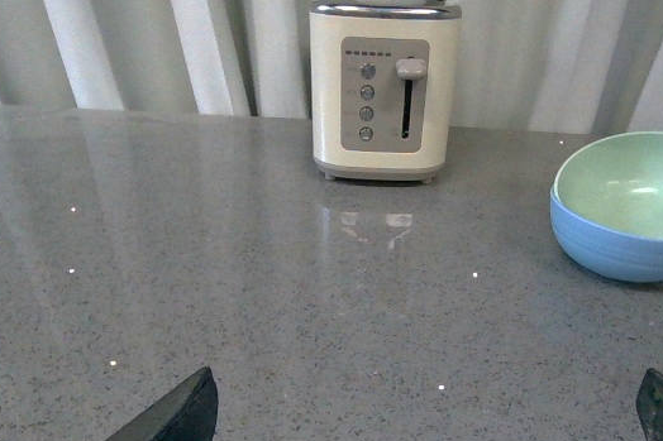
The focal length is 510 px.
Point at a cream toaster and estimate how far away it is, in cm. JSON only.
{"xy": [382, 42], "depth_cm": 47.7}
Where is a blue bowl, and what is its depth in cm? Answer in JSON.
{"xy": [624, 257], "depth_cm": 37.8}
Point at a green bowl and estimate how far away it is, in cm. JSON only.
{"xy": [635, 183], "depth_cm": 45.5}
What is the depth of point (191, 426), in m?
0.087
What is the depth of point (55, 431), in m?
0.268
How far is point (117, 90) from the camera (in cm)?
76.9
